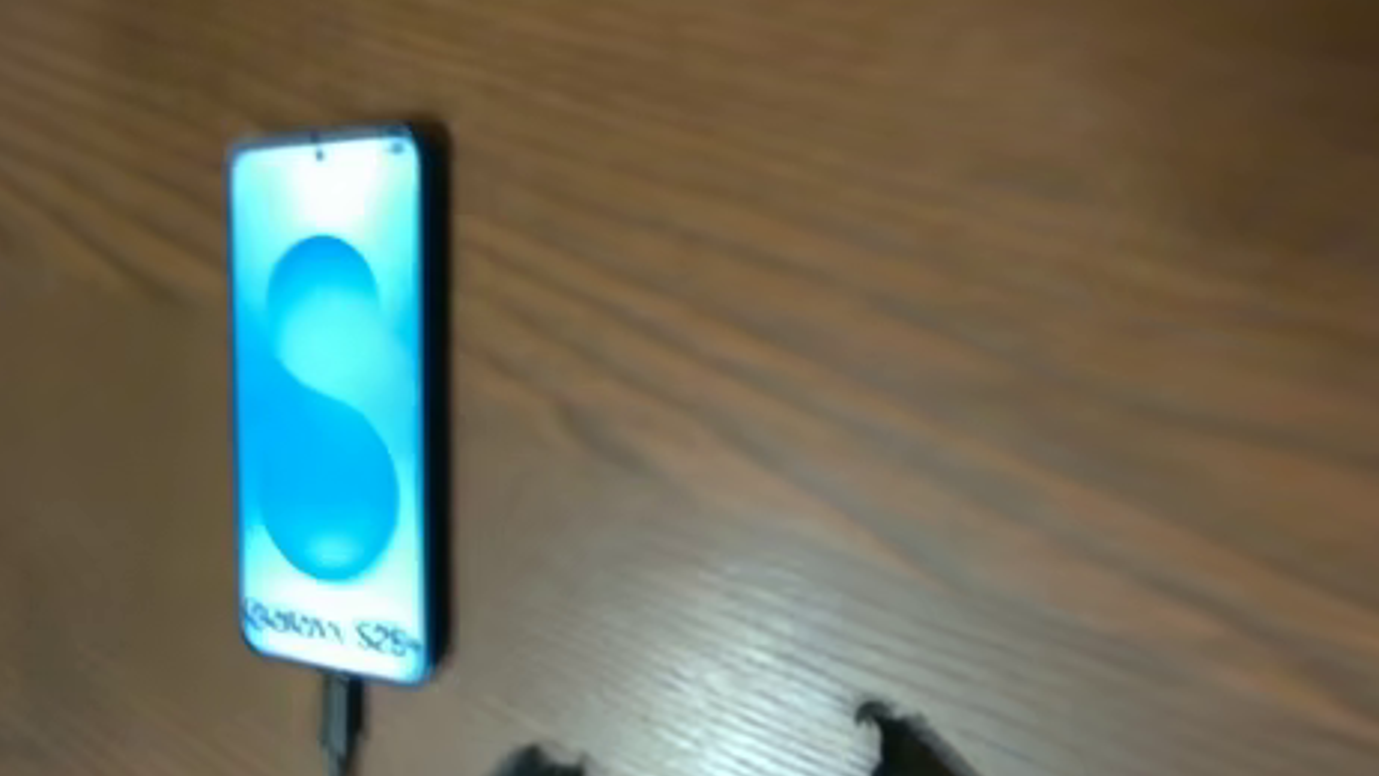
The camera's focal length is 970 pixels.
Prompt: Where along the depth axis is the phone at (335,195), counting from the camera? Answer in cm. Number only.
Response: 27.5

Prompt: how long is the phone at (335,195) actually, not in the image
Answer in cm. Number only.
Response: 15.8

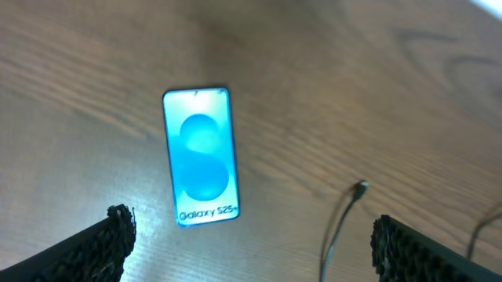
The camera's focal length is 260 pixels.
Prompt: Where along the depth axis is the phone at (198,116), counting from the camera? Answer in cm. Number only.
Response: 29.4

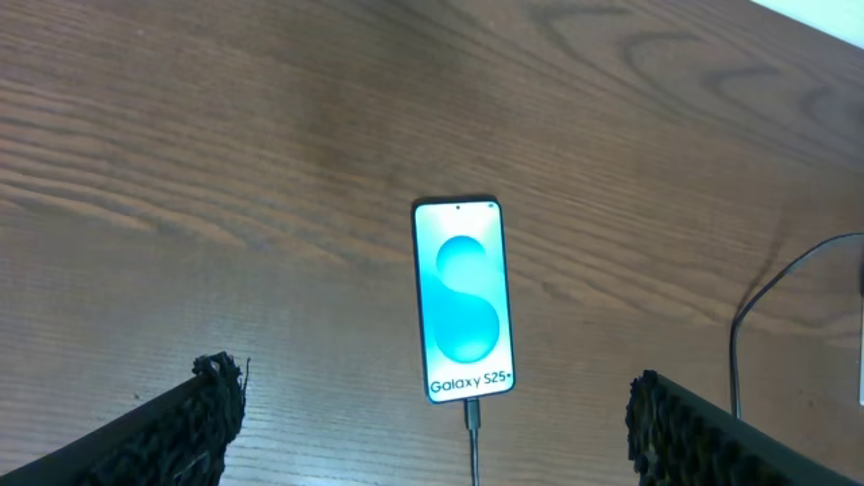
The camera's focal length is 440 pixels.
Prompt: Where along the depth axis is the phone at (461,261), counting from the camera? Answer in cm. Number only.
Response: 35.4

